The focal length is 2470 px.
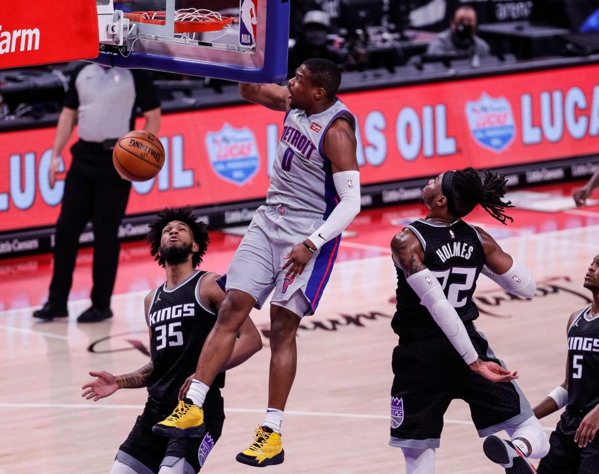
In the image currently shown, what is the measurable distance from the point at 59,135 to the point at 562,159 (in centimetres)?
1133

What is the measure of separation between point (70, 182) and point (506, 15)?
2105cm

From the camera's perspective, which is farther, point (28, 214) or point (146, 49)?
point (28, 214)

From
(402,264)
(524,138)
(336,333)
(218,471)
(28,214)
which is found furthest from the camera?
(524,138)

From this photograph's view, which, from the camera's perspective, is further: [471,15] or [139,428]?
[471,15]

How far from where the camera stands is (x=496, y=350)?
19493mm

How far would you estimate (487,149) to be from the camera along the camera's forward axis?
29.6 m

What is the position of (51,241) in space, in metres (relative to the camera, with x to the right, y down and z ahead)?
(-2.52, 0.04, 25.10)

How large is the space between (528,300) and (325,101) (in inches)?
383

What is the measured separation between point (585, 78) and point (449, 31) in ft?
7.20

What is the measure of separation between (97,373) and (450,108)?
55.1ft

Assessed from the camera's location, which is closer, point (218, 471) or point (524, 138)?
point (218, 471)

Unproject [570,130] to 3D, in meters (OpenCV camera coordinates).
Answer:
(3.37, -1.32, 30.71)

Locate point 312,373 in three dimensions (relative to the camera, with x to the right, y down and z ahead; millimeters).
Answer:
(97, 1032, 18695)

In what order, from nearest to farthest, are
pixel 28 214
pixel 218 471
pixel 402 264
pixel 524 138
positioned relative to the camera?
pixel 402 264
pixel 218 471
pixel 28 214
pixel 524 138

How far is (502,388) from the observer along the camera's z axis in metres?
12.5

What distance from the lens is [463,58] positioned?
30771 millimetres

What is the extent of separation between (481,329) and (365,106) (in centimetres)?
759

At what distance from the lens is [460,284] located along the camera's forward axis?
40.7ft

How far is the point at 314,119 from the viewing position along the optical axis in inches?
513

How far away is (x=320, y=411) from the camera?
17.0 m

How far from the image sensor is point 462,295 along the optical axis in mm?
12446

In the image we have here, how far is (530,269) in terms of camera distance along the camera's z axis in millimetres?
23760
